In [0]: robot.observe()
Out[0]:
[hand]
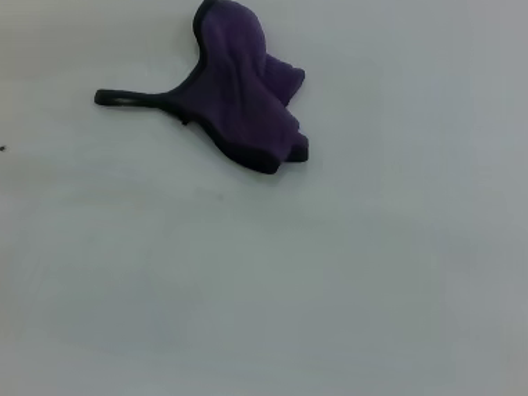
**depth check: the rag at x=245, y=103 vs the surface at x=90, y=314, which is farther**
The rag at x=245, y=103

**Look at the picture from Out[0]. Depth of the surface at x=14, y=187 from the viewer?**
About 55.3 cm

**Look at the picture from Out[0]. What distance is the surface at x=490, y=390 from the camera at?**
About 50.2 cm

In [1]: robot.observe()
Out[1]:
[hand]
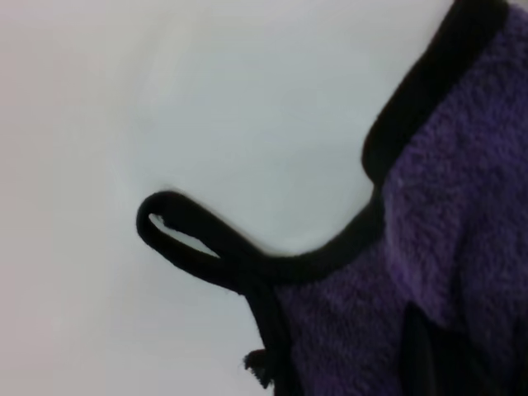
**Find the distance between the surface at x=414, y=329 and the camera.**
About 11.5 cm

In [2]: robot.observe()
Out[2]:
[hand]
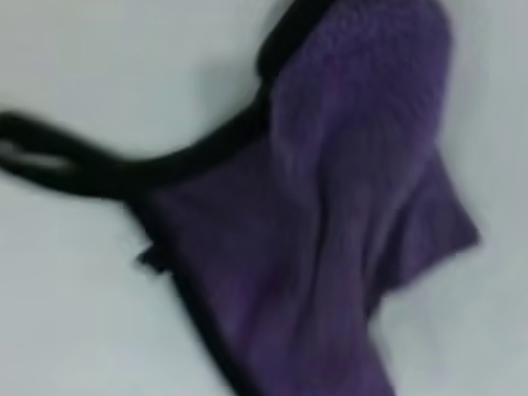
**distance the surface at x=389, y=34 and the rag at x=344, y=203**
About 4.9 cm

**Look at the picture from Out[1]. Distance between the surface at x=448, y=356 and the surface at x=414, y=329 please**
About 1.6 cm

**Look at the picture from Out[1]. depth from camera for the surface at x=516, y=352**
About 10.9 cm

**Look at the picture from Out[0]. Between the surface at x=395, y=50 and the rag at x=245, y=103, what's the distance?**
About 13.5 cm

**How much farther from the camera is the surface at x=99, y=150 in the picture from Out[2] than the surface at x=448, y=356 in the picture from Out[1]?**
15.9 cm

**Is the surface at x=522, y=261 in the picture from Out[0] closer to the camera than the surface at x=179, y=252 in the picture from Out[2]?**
No

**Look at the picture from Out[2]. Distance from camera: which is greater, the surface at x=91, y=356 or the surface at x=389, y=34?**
The surface at x=91, y=356

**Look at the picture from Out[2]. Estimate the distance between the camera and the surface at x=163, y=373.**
About 29.2 cm

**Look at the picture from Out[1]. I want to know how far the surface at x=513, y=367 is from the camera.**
About 11.1 cm

